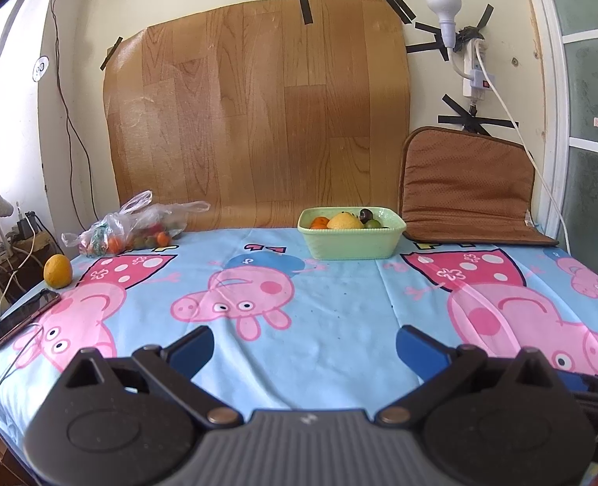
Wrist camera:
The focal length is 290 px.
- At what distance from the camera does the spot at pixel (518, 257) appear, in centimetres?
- 40.5 cm
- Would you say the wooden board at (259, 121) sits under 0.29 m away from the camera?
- nope
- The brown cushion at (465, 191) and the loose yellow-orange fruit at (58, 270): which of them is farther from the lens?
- the brown cushion
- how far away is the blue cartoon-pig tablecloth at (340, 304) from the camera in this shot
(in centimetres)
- 33.1 cm
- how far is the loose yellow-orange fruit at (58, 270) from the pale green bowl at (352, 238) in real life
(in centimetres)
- 50.9 cm
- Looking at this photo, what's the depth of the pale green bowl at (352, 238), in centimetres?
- 42.0 cm
